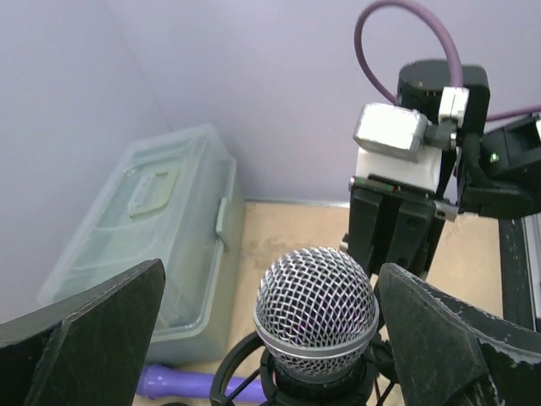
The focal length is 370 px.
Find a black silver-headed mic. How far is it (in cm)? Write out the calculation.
Pixel: (315, 308)
Edge pixels: (278, 367), (351, 257)
Size in the image = √((351 - 278)² + (367 - 257)²) = 132 px
True size ≈ 5.3 cm
Depth = focal length · true size / size in the image = 370 · 5.3 / 132 = 14.9 cm
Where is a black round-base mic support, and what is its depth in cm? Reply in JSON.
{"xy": [307, 396], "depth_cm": 15.6}
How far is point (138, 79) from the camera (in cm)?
79.5
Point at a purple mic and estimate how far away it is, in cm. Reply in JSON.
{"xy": [164, 381], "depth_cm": 53.7}
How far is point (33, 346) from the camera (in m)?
0.072
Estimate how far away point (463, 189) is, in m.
0.317
